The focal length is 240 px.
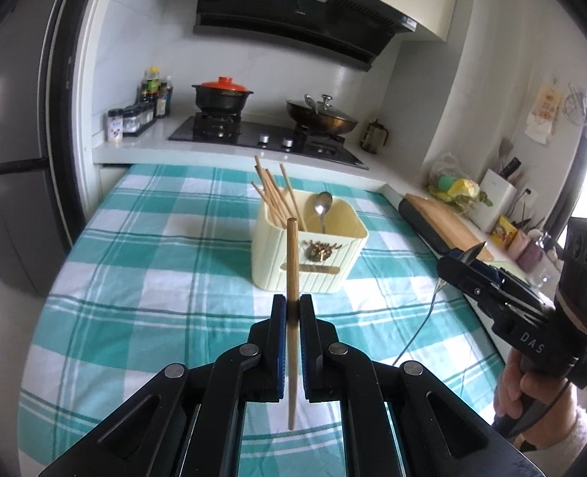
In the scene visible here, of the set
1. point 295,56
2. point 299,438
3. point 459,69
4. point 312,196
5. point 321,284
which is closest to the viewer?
point 299,438

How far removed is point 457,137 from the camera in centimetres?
86.4

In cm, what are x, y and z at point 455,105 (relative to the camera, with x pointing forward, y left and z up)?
(76.7, -71.1, 58.4)

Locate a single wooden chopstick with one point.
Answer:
(292,279)

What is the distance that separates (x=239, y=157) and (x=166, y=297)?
0.492 m

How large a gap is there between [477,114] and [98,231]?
55.79 inches

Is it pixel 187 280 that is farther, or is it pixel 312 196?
pixel 312 196

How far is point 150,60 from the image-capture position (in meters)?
0.754

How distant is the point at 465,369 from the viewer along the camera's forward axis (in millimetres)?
329

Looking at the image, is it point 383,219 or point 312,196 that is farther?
point 383,219

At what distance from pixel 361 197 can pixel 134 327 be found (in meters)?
0.740

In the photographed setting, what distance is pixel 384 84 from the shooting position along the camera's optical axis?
1122mm

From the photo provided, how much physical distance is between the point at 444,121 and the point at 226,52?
1060 mm

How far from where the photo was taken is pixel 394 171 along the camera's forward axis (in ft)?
3.437

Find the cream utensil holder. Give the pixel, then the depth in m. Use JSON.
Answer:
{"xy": [312, 251], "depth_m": 0.348}

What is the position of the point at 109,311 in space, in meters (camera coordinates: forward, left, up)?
(0.268, 0.268, -0.106)

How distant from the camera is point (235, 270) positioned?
1.342 ft

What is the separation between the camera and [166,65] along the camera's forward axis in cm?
83.7

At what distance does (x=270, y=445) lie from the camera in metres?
0.200
